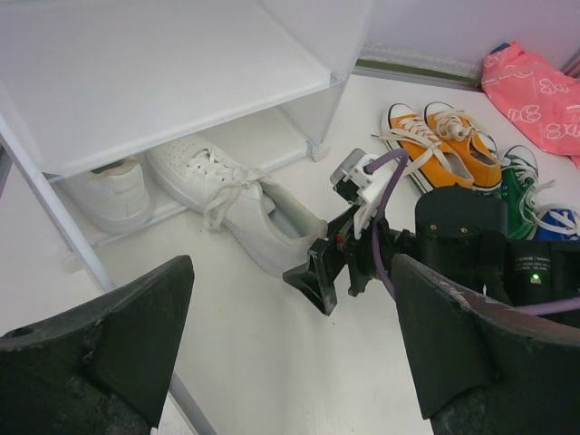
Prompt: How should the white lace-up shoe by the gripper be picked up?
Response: Gently by the heel, keeping the laces clear.

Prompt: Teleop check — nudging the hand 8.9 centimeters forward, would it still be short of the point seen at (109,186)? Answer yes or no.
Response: Yes

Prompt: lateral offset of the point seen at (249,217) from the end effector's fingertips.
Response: 5.2 centimeters to the left, roughly.

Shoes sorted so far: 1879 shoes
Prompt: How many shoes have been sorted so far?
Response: So far, 1879 shoes have been sorted.

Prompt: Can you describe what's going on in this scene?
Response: A black robotic gripper is at a white sneaker that sits partly on a white shelf unit, with another white shoe further along the shelf. On the pale surface to the right are a pair of orange sneakers, a green shoe and a blue shoe, with something pinkish-red in the corner. Two dark gripper fingers reach in from the bottom of the view.

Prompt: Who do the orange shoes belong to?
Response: The photo doesn't show who owns the orange shoes, so I can't tell.

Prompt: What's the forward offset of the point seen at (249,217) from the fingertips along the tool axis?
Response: 19.9 centimeters.

